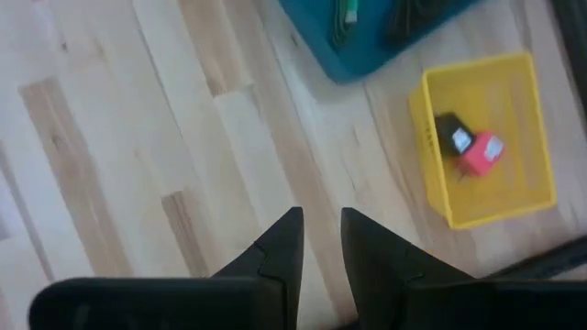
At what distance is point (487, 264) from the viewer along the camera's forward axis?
0.346 meters

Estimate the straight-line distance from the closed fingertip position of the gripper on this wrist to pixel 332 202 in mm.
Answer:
223

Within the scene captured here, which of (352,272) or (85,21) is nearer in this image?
(352,272)

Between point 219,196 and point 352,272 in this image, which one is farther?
point 219,196

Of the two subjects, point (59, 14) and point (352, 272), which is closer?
point (352, 272)

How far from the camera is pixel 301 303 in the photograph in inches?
12.97

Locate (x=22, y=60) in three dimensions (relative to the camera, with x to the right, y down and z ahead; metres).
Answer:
(-0.274, -0.107, 0.297)

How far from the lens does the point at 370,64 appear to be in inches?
12.84

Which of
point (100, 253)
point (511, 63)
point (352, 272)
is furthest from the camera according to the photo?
point (100, 253)

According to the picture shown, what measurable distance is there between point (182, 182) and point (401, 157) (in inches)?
9.48

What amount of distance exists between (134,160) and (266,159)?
13.7 centimetres

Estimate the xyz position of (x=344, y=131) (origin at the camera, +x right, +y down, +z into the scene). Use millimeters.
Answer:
(54, -39, 328)

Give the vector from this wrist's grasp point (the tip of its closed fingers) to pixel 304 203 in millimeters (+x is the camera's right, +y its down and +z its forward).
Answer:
(-1, 21, 217)

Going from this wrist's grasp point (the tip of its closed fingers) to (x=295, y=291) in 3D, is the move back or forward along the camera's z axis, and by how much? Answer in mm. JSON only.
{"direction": "back", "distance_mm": 33}

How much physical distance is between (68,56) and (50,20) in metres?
0.039

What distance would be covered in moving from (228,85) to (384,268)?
285 mm

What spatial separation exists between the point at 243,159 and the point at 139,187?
11.1 cm

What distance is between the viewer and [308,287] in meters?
0.330

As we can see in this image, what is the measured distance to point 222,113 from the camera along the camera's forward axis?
0.316 meters

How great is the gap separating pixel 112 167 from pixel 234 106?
141 mm

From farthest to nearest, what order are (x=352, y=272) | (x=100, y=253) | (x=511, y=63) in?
(x=100, y=253), (x=511, y=63), (x=352, y=272)

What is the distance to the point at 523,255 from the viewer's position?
1.147 feet

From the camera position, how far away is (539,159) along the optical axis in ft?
0.973

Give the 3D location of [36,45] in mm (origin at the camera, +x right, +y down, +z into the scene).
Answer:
(-261, -122, 298)

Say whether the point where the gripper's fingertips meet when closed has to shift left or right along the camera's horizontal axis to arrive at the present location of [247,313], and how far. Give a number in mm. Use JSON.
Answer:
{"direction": "left", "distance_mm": 16}

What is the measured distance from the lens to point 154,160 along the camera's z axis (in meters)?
0.311

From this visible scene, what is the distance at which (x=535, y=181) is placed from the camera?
0.999 feet
